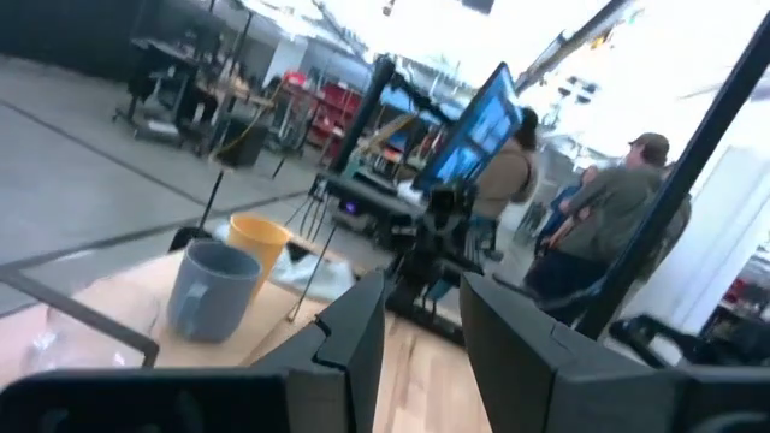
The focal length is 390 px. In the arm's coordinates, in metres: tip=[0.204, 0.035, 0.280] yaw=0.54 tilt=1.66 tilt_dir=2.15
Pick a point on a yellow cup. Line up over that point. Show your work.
Yellow cup: pixel (247, 238)
Spot straight below the gripper: below the image
Error right in the image ≈ -0.130 m
Error up in the image ≈ 0.361 m
Image right, in the arm's axes = (cos(yaw), sin(yaw)) = (cos(0.54), sin(0.54)) = (0.858, 0.514)
Image up, in the arm's axes = (-sin(yaw), cos(yaw)) = (-0.514, 0.858)
Move = error right × image right + error up × image up = -0.130 × (0.858, 0.514) + 0.361 × (-0.514, 0.858) = (-0.297, 0.243) m
Target = tip + move = (0.204, 0.035) + (-0.297, 0.243) = (-0.093, 0.278) m
Length of the move = √((-0.297)² + 0.243²) = 0.384 m
Already lined up (within 0.02 m)? 0.384 ≥ 0.02, so no
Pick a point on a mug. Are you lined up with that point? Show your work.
Mug: pixel (207, 320)
Spot straight below the gripper: below the image
Error right in the image ≈ -0.119 m
Error up in the image ≈ 0.271 m
Image right, in the arm's axes = (cos(yaw), sin(yaw)) = (cos(0.54), sin(0.54)) = (0.858, 0.514)
Image up, in the arm's axes = (-sin(yaw), cos(yaw)) = (-0.514, 0.858)
Move = error right × image right + error up × image up = -0.119 × (0.858, 0.514) + 0.271 × (-0.514, 0.858) = (-0.241, 0.171) m
Target = tip + move = (0.204, 0.035) + (-0.241, 0.171) = (-0.037, 0.206) m
Length of the move = √((-0.241)² + 0.171²) = 0.296 m
Lined up (within 0.02 m)? 0.296 ≥ 0.02, so no
